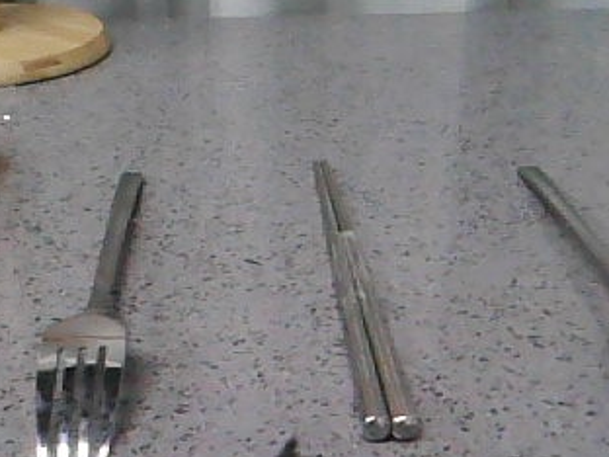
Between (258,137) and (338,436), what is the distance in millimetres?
222

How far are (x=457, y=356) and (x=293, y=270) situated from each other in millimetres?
71

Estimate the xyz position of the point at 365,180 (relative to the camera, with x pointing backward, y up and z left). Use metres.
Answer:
(-0.400, 0.020, -0.025)

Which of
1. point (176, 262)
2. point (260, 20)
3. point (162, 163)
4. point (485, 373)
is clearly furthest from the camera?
point (260, 20)

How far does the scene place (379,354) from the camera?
0.279 metres

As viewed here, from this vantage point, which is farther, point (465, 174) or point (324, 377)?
point (465, 174)

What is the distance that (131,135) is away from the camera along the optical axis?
17.56 inches

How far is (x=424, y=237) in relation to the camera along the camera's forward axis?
1.155ft

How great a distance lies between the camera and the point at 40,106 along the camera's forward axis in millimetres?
482

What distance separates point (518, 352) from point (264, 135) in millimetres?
199

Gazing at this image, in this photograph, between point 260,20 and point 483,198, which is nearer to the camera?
point 483,198

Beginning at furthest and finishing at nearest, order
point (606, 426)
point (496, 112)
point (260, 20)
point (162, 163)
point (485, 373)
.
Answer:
1. point (260, 20)
2. point (496, 112)
3. point (162, 163)
4. point (485, 373)
5. point (606, 426)

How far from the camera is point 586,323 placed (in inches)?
11.82

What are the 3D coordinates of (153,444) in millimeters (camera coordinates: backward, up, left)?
(-242, -55, 39)

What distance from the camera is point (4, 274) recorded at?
1.057ft

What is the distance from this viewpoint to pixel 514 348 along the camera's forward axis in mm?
286

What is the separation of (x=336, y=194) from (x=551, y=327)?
0.116 m

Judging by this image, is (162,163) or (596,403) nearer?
(596,403)

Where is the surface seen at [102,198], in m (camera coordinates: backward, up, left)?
(-0.382, 0.012, 0.081)

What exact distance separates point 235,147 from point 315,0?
25.5cm

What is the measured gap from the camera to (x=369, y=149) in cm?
43.3

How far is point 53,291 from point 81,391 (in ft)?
0.233

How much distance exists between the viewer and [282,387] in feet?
0.873
